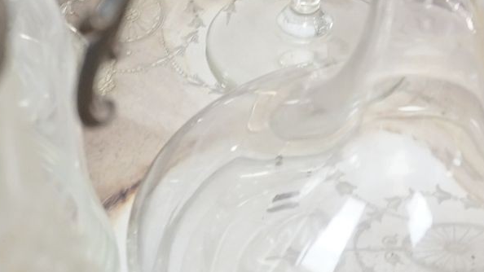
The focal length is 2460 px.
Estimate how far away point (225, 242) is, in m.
0.661
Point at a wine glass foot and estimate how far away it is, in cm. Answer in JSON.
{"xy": [271, 42], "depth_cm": 80.3}
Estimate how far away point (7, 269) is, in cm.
53.3
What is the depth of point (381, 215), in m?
0.653
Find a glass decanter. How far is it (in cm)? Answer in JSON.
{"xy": [408, 217], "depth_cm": 65.3}
